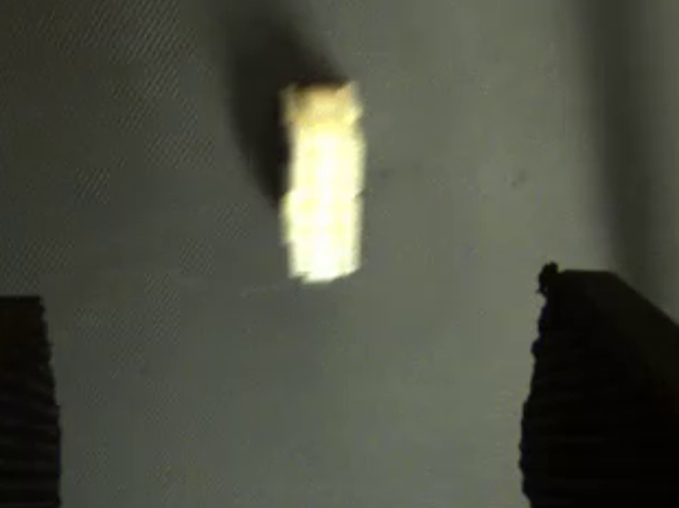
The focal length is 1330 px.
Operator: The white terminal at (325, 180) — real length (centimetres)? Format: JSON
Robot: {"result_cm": 3.7}
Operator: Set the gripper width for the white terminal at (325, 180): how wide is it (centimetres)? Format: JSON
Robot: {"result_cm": 1.4}
